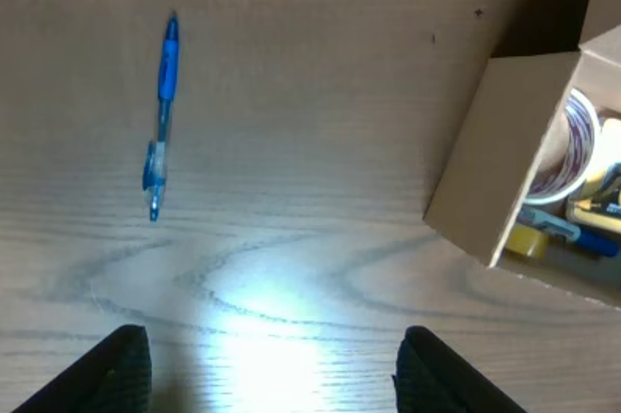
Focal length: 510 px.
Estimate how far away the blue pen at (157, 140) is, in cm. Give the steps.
Real size: about 14.5 cm
Edge pixels: (150, 219), (170, 15)
Apparent size = sqrt((170 - 150)^2 + (219 - 15)^2) = 205 px
Distance = focal length * real size / apparent size = 510 * 14.5 / 205 = 36.1 cm
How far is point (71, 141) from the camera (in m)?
0.360
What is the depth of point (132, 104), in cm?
36.0
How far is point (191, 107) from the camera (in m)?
0.364
